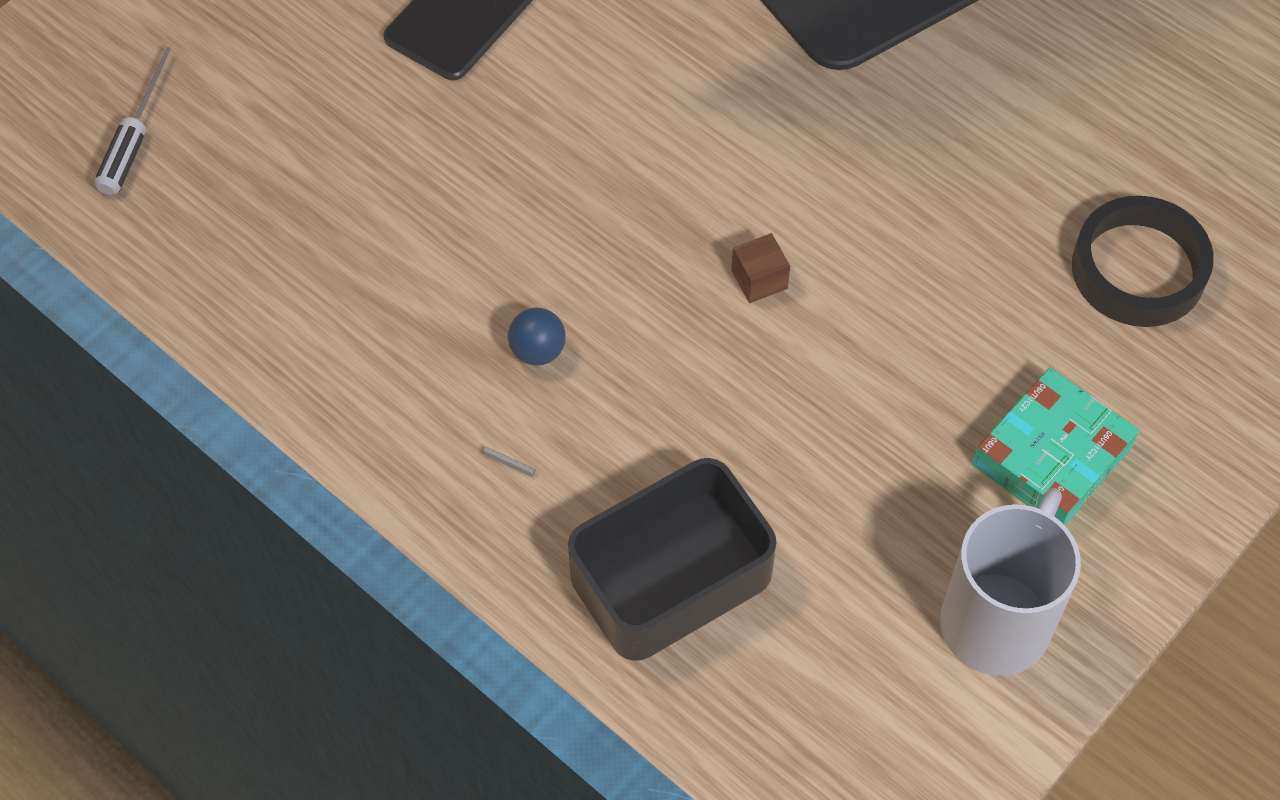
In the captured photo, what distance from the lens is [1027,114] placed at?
1.522m

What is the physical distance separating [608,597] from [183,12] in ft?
1.925

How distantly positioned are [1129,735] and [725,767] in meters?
0.759

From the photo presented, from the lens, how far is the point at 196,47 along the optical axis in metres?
1.554

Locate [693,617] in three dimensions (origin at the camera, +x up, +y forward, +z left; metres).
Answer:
(-0.138, 1.303, -0.034)

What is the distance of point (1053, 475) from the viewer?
1.347m

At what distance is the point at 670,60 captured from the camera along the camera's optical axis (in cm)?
154.7

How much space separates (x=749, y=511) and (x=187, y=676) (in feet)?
1.200

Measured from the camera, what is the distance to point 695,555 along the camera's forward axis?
134.7 centimetres

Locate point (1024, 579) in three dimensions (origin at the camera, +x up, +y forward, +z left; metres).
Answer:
(-0.116, 1.330, -0.249)

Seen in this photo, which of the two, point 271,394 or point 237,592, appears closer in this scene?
point 237,592

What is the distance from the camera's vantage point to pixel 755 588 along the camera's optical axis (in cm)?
132.5

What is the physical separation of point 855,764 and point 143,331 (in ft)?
1.885

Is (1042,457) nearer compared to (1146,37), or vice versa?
(1042,457)

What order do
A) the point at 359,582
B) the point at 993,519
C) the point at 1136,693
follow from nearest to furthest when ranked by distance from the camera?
1. the point at 359,582
2. the point at 993,519
3. the point at 1136,693

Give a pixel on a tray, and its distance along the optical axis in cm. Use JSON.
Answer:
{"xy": [671, 558], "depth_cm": 134.6}

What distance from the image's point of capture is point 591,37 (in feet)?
5.112

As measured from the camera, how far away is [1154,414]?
4.594 feet
